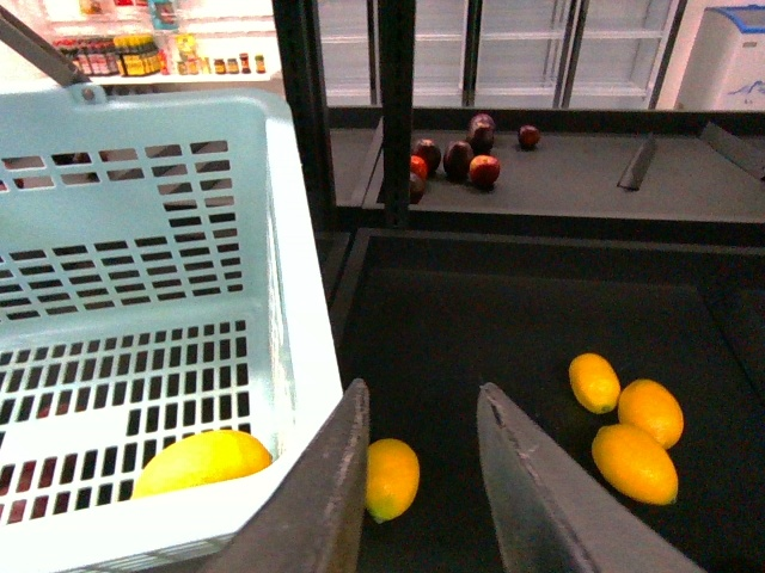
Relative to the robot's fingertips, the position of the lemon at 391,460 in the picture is lower.
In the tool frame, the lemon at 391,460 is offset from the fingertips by 0.0cm to the left, 32.5cm down and 26.1cm forward.
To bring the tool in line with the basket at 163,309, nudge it left.
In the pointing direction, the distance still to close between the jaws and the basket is 28.3cm.
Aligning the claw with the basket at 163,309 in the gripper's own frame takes 20.6cm to the left and 15.7cm down.
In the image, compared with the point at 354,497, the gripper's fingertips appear higher.
